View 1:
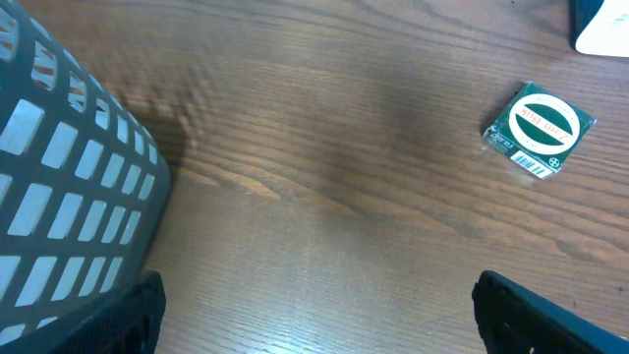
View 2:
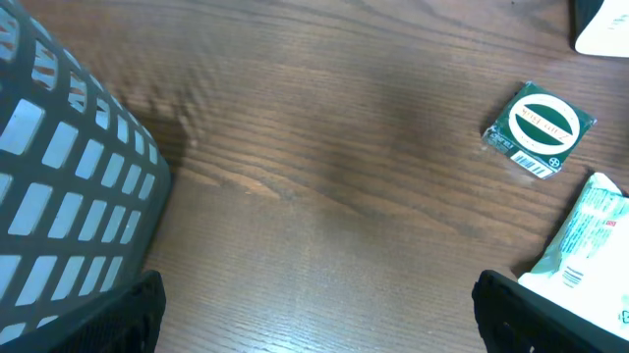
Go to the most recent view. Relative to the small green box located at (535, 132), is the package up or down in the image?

down

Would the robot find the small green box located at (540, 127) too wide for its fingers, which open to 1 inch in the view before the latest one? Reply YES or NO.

YES

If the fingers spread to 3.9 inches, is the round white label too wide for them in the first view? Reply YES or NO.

NO

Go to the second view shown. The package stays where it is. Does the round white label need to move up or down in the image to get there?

down

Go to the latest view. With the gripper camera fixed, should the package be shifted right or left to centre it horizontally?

left

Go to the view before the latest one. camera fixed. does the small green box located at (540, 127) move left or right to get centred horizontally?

left

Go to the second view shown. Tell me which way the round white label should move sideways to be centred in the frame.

left

